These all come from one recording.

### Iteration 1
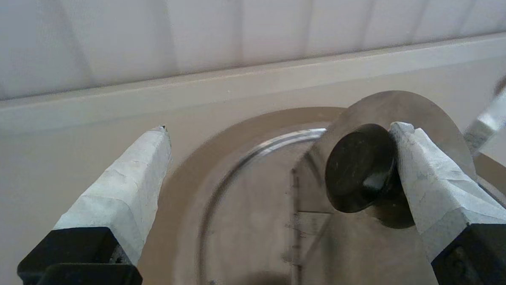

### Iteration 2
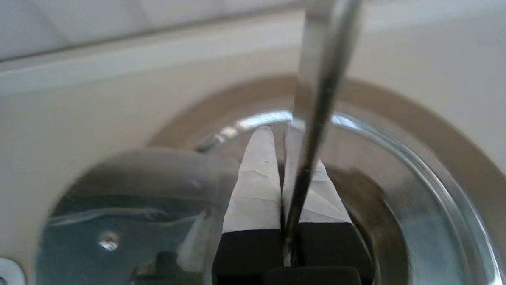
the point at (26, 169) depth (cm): 26
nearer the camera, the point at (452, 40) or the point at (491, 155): point at (491, 155)
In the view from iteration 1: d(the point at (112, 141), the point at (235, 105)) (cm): 11
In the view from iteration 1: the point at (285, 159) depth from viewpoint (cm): 21
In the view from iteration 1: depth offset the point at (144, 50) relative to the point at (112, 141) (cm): 5
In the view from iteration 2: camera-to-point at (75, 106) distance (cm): 29
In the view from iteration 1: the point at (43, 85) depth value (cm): 27
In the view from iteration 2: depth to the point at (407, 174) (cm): 21
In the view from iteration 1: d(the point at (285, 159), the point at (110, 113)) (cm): 17
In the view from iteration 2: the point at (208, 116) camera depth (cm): 25
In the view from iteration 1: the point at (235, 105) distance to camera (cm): 26
